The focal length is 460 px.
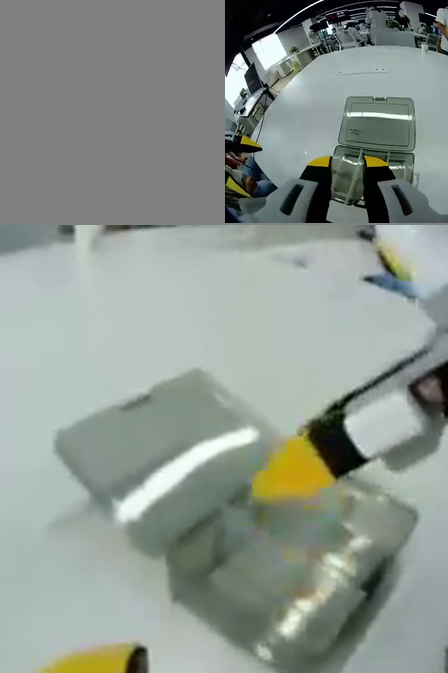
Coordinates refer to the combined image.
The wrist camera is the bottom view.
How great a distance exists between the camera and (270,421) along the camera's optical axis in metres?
0.498

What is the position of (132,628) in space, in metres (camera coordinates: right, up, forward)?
(-0.063, -0.117, 0.282)

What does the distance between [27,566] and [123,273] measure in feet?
2.471

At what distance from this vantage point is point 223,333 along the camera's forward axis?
0.686 metres

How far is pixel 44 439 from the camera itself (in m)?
0.433

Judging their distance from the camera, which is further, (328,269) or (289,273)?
(328,269)

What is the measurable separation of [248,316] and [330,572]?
57.2cm

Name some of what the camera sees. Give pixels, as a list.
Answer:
- clear plastic box [289, 575]

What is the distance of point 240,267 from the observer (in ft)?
3.398

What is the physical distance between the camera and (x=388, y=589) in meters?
0.326

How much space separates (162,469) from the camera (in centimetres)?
33.8

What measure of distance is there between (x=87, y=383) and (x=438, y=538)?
1.370 feet

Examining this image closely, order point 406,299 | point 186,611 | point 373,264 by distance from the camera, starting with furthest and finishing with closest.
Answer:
point 373,264 > point 406,299 > point 186,611

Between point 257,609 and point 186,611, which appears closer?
point 257,609

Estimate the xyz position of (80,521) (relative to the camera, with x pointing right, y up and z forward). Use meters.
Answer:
(-0.116, -0.057, 0.354)

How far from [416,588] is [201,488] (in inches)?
7.33

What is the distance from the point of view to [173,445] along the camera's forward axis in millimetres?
357

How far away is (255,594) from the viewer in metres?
0.271
